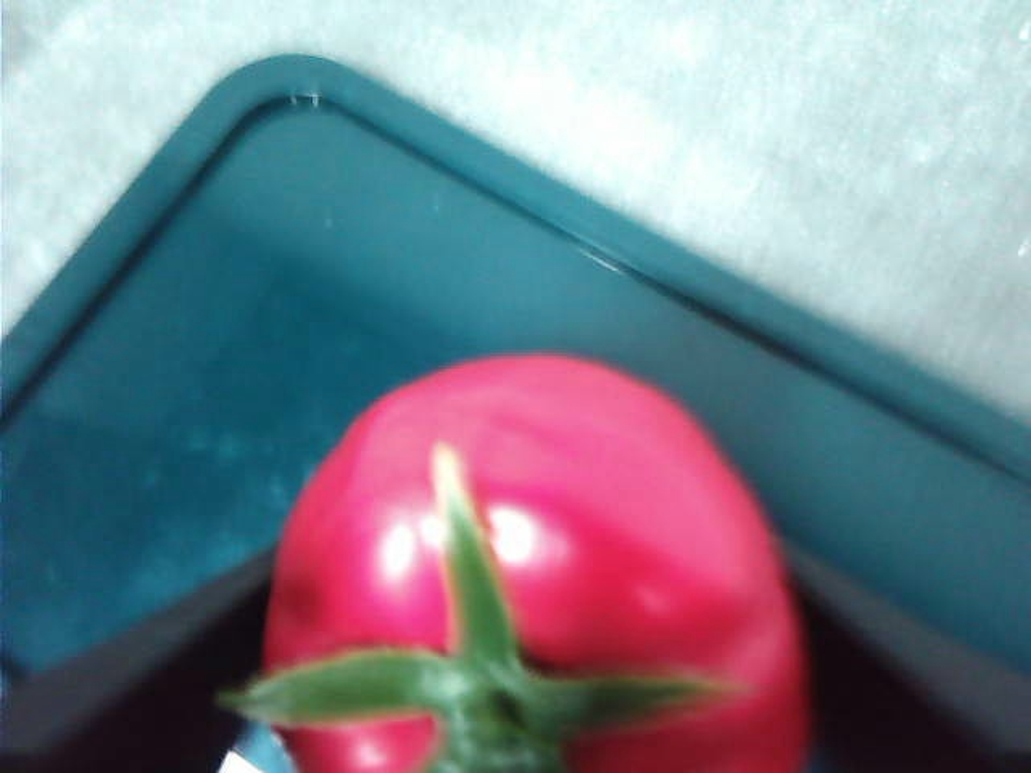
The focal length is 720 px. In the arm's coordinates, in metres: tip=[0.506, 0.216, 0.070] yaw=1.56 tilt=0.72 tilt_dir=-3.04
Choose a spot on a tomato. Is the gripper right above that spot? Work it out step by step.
Tomato: at (635, 562)
Where the gripper would land: (533, 558)
Offset right in the image ≈ 0.014 m
Offset up in the image ≈ -0.005 m
Image right, in the arm's axes = (cos(yaw), sin(yaw)) = (cos(1.56), sin(1.56)) = (0.011, 1.000)
Image up, in the arm's axes = (-sin(yaw), cos(yaw)) = (-1.000, 0.011)
Move = offset right × image right + offset up × image up = 0.014 × (0.011, 1.000) + (-0.005) × (-1.000, 0.011) = (0.005, 0.014) m
Target = tip + move = (0.506, 0.216) + (0.005, 0.014) = (0.511, 0.230) m
Length of the move = √(0.005² + 0.014²) = 0.015 m
Lined up (within 0.02 m)? 0.015 < 0.02, so yes
